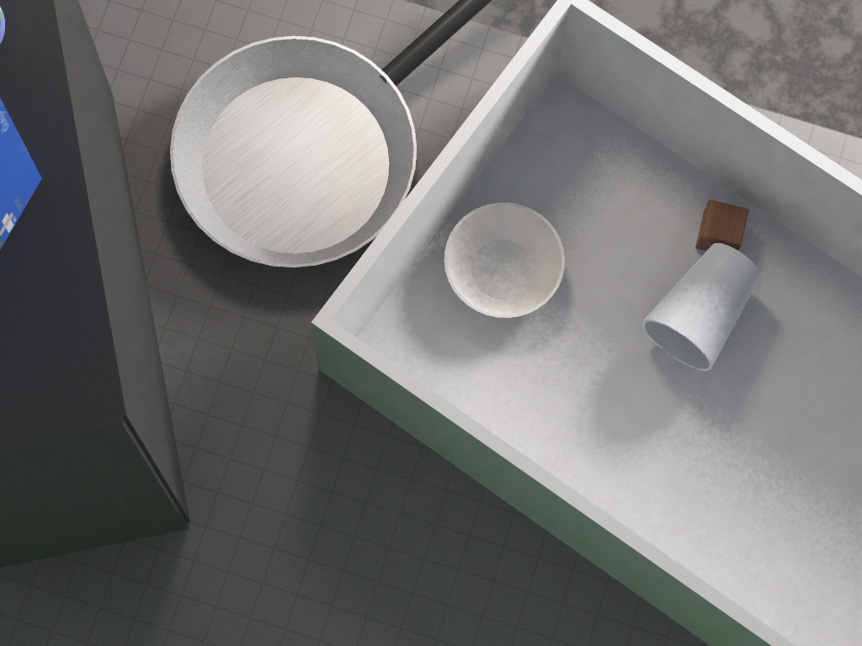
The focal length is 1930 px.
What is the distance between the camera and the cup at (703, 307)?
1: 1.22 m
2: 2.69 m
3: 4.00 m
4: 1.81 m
4: 1.81 m
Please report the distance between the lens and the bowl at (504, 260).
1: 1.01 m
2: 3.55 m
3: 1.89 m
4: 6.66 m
3: 1.89 m
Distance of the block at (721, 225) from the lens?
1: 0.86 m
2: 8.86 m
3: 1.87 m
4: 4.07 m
3: 1.87 m
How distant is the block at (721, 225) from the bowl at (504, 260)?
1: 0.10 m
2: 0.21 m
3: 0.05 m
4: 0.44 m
2: 0.21 m
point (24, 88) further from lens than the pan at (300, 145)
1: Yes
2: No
2: No
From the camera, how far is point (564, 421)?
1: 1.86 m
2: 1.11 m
1: 1.86 m
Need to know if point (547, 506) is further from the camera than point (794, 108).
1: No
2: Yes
1: No
